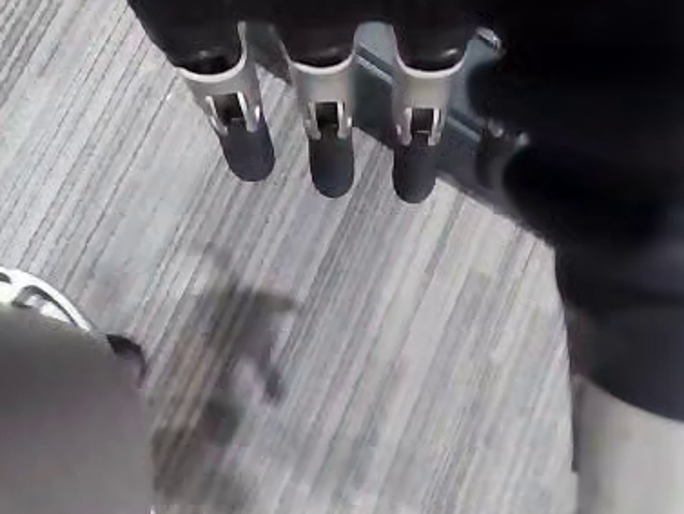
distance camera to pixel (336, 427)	59.8 centimeters
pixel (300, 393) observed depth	59.5 centimeters
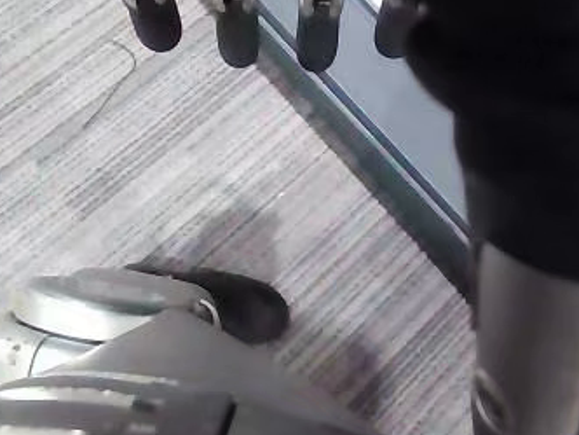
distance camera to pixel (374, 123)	47.3 centimeters
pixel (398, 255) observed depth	59.7 centimeters
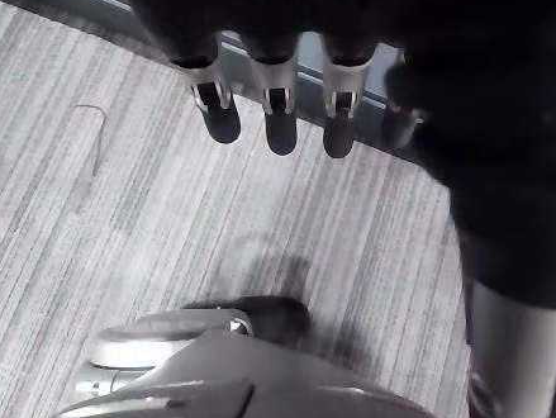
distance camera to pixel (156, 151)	61.2 centimeters
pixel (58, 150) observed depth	61.0 centimeters
